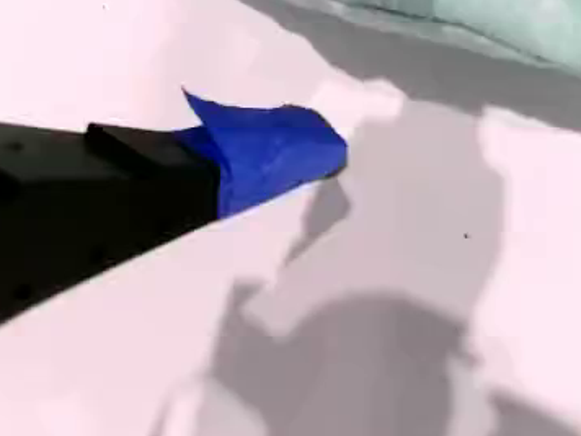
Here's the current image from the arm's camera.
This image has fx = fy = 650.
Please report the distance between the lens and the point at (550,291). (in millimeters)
Roughly 87 mm from the viewpoint.
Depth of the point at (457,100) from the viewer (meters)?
Depth: 0.099 m.
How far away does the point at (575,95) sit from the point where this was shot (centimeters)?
8.6 cm.
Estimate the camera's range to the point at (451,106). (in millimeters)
About 99 mm.
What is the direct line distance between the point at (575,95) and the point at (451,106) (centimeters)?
Roughly 2.0 cm.
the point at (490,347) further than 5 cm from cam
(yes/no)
yes
